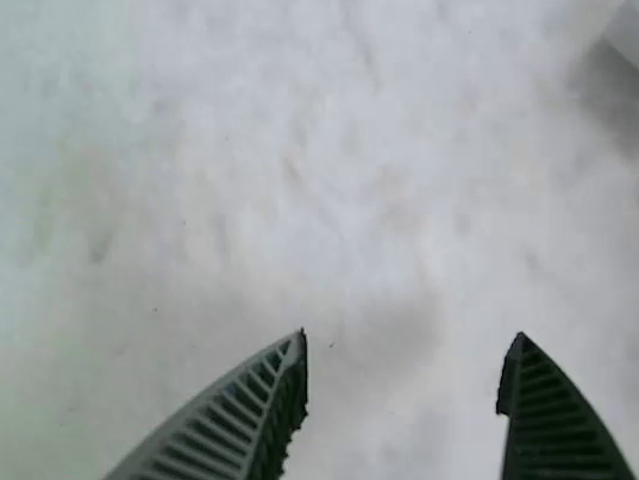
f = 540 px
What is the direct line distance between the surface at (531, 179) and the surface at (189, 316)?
112 mm.
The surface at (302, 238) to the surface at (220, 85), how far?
60 mm.
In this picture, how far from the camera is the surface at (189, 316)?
172 mm.
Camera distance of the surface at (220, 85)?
181 mm.
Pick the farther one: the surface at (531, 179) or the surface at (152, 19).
The surface at (152, 19).
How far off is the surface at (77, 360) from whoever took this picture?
180 mm.
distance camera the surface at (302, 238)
167 mm.
